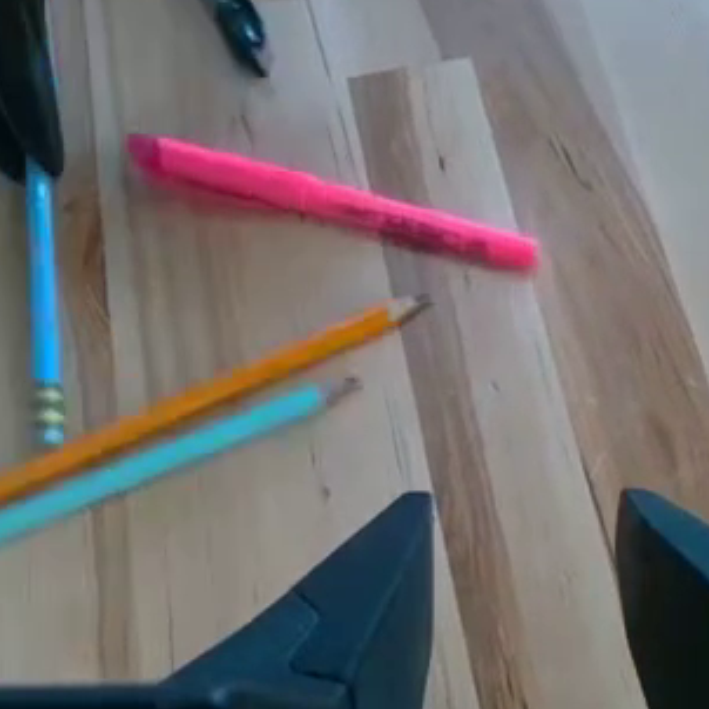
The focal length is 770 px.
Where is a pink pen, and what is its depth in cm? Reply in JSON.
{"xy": [247, 179], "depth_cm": 24.7}
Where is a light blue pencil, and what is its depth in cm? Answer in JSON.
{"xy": [50, 414], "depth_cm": 22.8}
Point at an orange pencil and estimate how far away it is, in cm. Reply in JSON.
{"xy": [127, 433], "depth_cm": 22.6}
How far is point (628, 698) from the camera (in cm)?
20.4
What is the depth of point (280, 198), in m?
0.248
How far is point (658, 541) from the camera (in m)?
0.086
